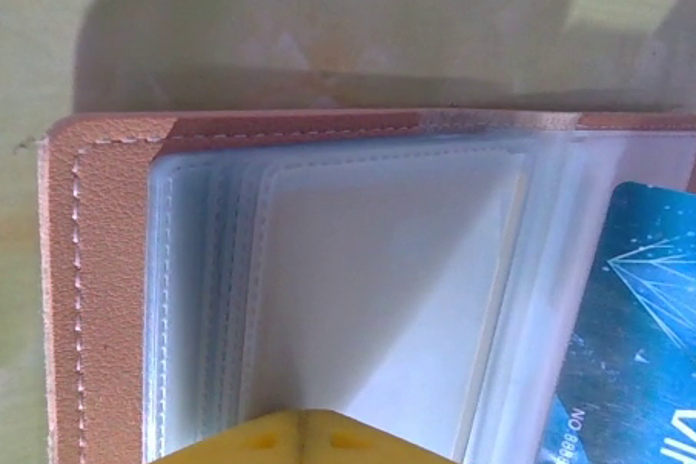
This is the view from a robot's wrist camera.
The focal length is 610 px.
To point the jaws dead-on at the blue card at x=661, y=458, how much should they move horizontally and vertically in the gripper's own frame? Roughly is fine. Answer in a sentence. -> It's 77 millimetres to the right and 35 millimetres down in the gripper's frame.
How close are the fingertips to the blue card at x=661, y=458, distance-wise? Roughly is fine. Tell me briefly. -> The gap is 87 millimetres.
